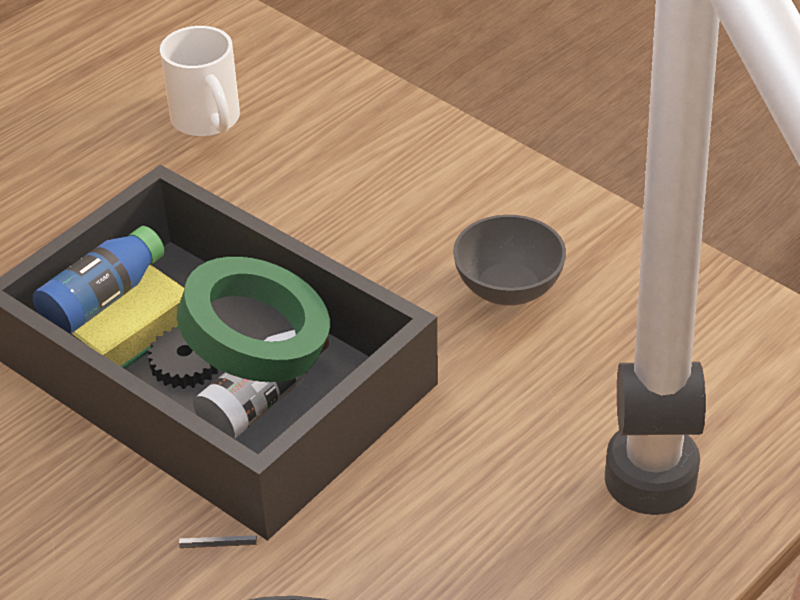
Input: depth of the spot at (x=472, y=249)
Tell me briefly.
Output: Somewhere near 143cm.
Input: Identify whichever of the spot at (x=638, y=473) and the bowl at pixel (x=509, y=258) lies farther from the camera. Tell me briefly.
Output: That would be the bowl at pixel (x=509, y=258).
Input: What is the true 3D distance from the bottle at pixel (x=97, y=279) to the bowl at pixel (x=509, y=258)? Tell me briefly.
Output: They're about 35cm apart.
Input: please estimate depth for the spot at (x=531, y=377)
Tell me briefly.
Output: Maybe 134cm.
Input: How far from the camera would you say the gear at pixel (x=177, y=361) is? Tell me briefly.
Output: Estimated at 134cm.
Input: Relative to the camera, is the spot at (x=255, y=93) nearer than the spot at (x=159, y=466)? Write 1 for yes and 0 for no.
Output: 0
Input: What distance is there between the gear at pixel (x=177, y=361) and the spot at (x=255, y=93)? Tell me briefly.
Output: The distance is about 38cm.
